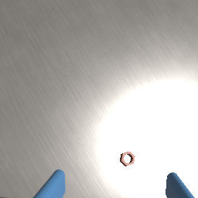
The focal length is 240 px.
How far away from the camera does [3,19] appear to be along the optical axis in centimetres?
23.5

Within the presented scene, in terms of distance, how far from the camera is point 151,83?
0.835 feet

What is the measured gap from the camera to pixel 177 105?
25.5cm

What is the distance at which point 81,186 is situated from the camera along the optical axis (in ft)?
0.672

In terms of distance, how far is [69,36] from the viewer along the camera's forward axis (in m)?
0.247

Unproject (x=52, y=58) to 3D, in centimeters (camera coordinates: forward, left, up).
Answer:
(23.5, 4.8, 4.1)

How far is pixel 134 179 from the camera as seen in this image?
21.8cm

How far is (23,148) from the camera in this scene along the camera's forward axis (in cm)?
20.3

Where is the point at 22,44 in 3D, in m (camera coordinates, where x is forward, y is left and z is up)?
(0.231, 0.080, 0.057)

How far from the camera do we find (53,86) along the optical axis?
227 millimetres

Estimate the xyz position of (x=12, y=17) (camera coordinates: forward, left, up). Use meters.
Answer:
(0.238, 0.095, 0.090)

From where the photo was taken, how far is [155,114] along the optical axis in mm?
244
